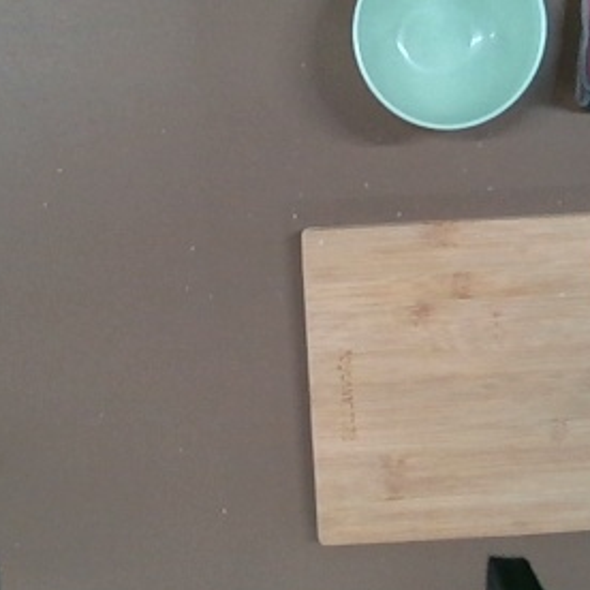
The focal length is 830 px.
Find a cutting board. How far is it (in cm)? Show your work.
Location: (477, 362)
Opposite edges: (535, 218), (551, 530)
Size in pixels = √((551 − 535)² + (530 − 218)²) = 312 px
True size ≈ 23.6 cm
Depth = focal length × true size / size in pixels = 830 × 23.6 / 312 = 62.8 cm
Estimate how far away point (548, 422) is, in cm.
60.2
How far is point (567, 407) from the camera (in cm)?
59.9
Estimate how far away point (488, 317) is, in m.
0.586
